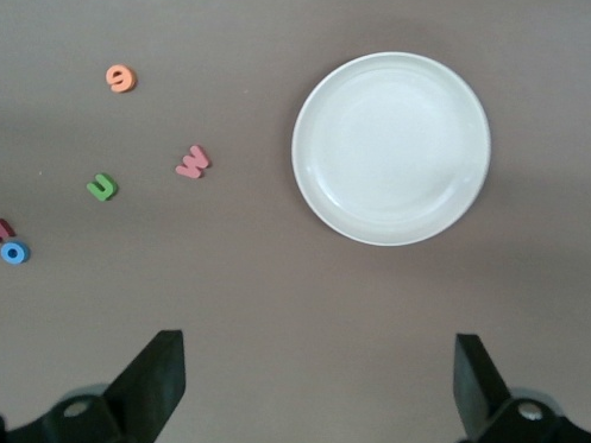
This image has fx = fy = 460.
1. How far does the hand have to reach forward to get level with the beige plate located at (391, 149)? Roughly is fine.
The beige plate located at (391, 149): 33cm.
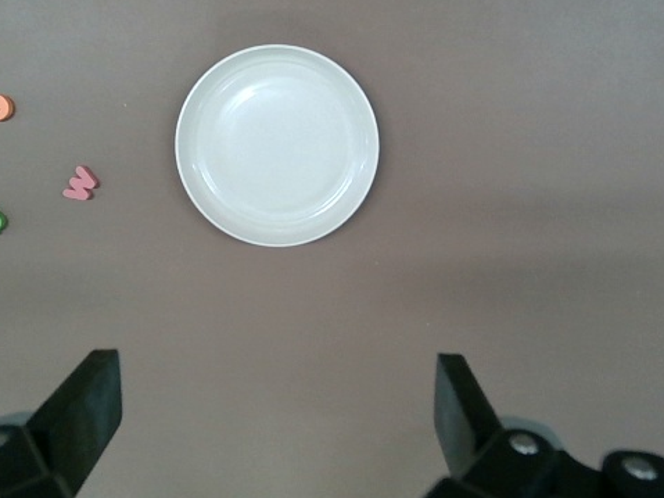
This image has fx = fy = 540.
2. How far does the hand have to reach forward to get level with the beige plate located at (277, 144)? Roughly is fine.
The beige plate located at (277, 144): 39cm.
